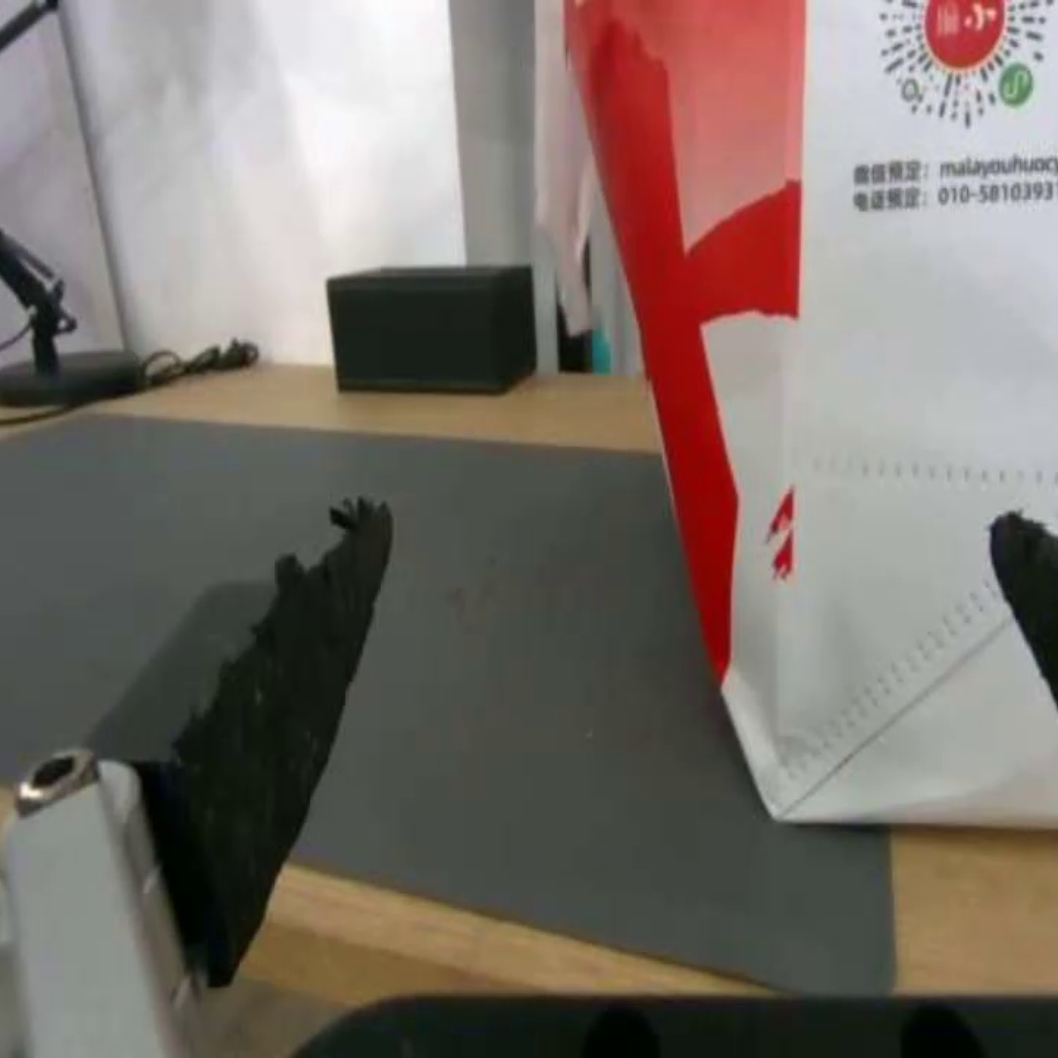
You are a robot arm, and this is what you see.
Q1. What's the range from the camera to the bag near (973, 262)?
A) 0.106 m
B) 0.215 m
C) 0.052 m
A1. B

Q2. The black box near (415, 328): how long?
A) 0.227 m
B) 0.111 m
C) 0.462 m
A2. A

